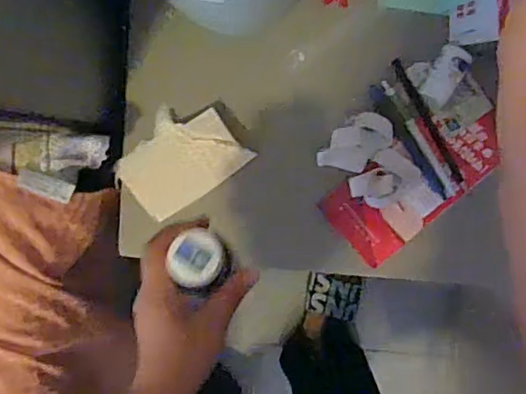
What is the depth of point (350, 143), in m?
0.551
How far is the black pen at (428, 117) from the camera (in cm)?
56.4
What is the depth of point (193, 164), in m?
0.544
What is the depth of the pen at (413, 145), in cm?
56.4
